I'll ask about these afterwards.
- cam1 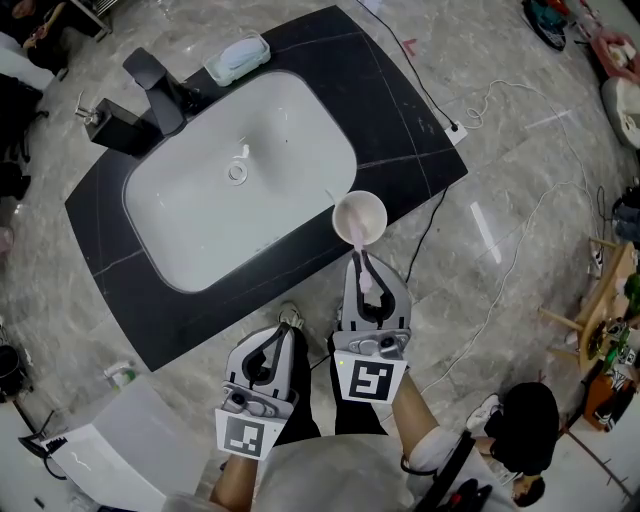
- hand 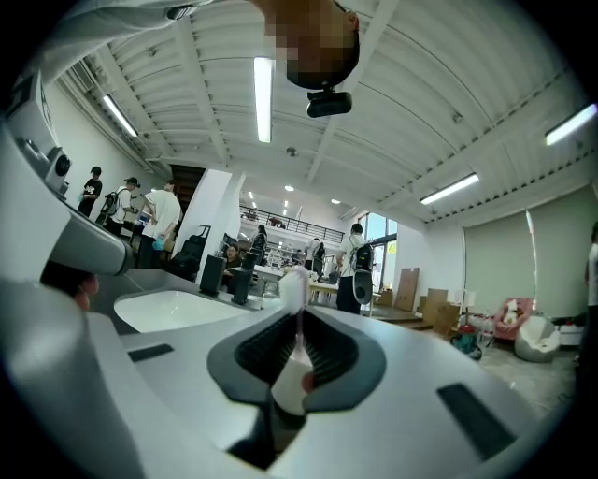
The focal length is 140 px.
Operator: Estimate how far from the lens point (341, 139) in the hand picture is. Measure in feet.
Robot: Roughly 5.9 ft
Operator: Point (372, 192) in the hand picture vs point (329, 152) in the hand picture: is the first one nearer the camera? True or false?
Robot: False
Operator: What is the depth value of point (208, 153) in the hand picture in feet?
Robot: Roughly 7.3 ft
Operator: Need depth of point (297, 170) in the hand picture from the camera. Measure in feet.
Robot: Roughly 8.7 ft
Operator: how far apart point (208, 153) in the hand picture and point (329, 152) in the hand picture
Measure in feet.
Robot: Roughly 7.5 ft
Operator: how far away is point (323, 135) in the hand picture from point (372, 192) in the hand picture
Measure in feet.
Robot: Roughly 5.9 ft
